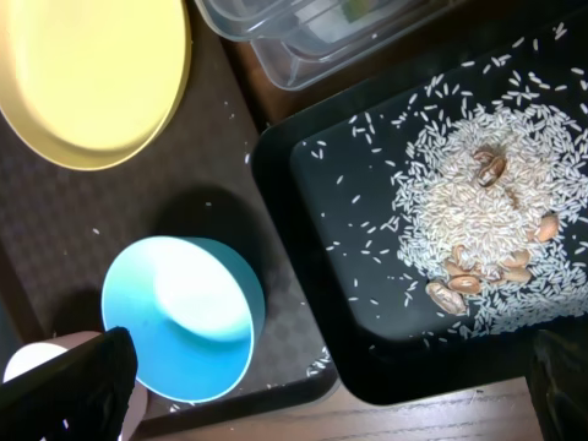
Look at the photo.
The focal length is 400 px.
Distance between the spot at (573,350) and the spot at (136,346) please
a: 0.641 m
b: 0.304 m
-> b
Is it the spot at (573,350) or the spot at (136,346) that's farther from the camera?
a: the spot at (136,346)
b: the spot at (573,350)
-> a
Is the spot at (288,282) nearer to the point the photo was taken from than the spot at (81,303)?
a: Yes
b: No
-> a
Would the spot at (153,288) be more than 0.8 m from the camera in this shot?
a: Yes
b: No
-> b
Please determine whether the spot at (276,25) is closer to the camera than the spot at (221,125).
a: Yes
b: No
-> a
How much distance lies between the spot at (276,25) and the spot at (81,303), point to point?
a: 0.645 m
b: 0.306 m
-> b
